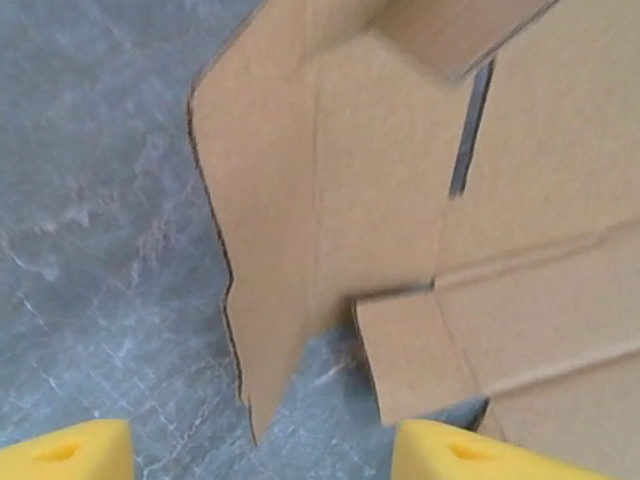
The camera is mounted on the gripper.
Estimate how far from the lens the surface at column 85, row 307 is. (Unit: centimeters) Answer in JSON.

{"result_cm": 23.7}

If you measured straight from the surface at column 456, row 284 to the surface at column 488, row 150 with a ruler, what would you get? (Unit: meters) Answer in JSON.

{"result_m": 0.068}

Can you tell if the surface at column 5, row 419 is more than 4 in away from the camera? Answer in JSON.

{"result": true}

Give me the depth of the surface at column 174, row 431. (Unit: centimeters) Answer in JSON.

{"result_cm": 23.0}

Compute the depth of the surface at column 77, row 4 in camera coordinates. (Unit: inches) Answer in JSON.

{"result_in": 10.8}

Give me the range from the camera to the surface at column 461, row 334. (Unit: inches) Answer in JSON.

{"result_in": 10.0}

